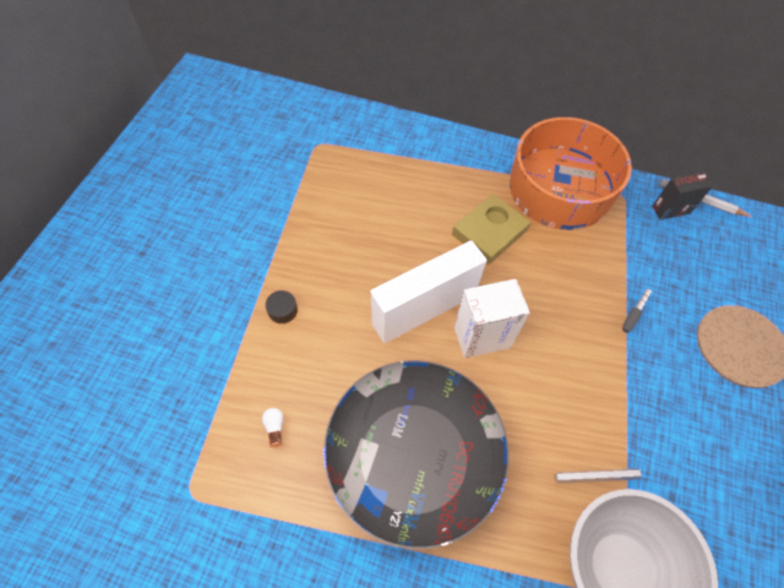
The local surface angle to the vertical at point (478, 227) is 90°.
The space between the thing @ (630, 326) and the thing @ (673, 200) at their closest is 10.4 cm.
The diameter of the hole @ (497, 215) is 2.5 cm.
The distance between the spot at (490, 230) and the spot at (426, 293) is 13.8 cm.
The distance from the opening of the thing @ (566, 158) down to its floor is 4.6 cm.
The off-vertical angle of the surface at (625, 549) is 90°.
